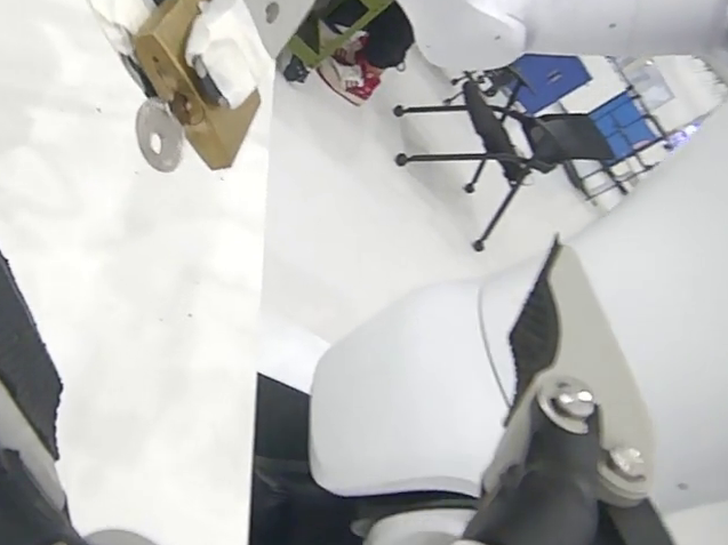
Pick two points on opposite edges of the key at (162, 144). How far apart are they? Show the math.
Physical size ≈ 1.8 cm
Edge pixels: (151, 101), (169, 171)
Apparent size = √((169 − 151)² + (171 − 101)²) = 72 px
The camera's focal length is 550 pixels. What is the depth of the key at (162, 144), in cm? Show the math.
Depth = focal length × physical size / apparent size = 550 × 1.8 / 72 = 13.8 cm
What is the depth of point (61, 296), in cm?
33.3
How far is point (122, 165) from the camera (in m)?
0.426
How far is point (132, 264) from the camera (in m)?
0.385
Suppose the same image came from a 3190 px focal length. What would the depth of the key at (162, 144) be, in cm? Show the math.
Depth = focal length × physical size / apparent size = 3190 × 1.8 / 72 = 79.8 cm
